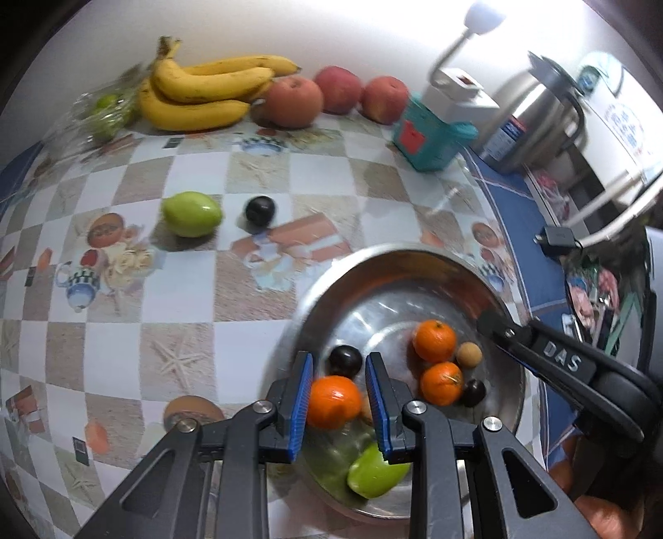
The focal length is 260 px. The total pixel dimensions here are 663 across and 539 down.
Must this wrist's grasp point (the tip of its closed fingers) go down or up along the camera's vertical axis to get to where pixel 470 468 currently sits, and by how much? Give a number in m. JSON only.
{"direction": "down", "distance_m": 0.021}

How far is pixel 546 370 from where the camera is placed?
0.257ft

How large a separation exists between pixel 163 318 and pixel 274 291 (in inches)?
3.79

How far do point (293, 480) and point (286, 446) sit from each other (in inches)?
5.38

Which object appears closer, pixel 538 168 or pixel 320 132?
pixel 320 132

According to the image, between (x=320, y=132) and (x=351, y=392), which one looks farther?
(x=320, y=132)

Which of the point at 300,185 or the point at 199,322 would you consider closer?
the point at 199,322

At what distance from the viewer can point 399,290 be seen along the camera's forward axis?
0.226 meters

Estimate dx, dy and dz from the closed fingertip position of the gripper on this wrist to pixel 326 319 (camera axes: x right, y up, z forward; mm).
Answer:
(-7, 14, 60)

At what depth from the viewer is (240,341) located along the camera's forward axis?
0.181m

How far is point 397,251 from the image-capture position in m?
0.204

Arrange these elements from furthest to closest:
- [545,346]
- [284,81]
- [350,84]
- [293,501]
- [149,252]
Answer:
[350,84] > [284,81] > [149,252] > [293,501] > [545,346]

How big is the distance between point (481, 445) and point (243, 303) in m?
0.182

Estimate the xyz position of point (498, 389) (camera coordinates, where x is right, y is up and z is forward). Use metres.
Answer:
(0.169, -0.101, 0.212)

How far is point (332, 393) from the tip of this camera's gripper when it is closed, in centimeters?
3.7

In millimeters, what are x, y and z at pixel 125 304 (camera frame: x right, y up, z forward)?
(-179, -10, 162)

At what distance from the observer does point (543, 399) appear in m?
0.235

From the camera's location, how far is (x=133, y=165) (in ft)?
0.653

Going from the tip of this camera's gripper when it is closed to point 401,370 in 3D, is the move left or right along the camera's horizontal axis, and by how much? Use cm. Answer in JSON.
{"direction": "right", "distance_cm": 5.6}

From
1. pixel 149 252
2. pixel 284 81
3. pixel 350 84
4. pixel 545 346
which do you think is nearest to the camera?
pixel 545 346

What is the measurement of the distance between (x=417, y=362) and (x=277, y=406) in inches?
6.50

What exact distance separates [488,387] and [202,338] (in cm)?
27.3

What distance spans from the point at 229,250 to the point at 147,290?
0.268 feet

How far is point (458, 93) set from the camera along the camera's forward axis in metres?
0.180

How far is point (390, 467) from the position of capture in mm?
143

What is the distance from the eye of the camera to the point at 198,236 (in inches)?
7.79

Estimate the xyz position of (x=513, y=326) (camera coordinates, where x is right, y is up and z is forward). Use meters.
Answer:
(0.113, -0.022, 0.133)
